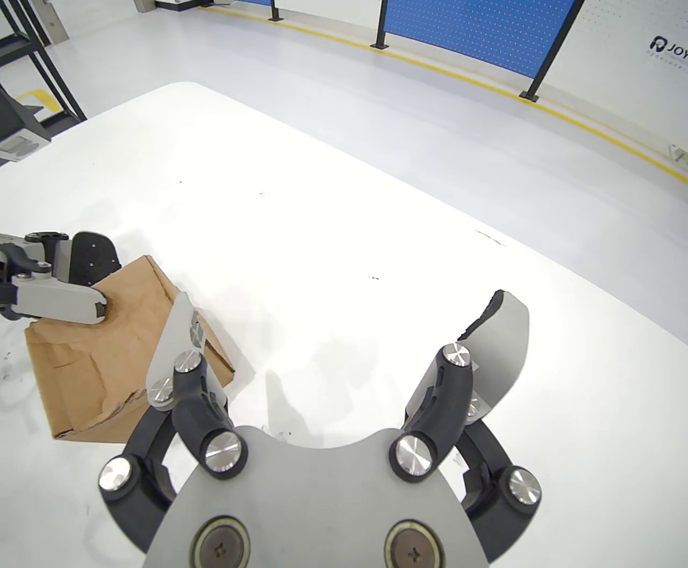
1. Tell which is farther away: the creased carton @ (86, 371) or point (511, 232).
In this photo, of the creased carton @ (86, 371) and point (511, 232), the more distant one is point (511, 232).
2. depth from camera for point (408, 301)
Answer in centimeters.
The z-distance from the camera to point (408, 301) is 24.8 centimeters.
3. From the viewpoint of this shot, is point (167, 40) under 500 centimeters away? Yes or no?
Yes
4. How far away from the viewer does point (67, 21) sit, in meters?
From where the picture was taken, point (67, 21) is about 2.761 meters away.
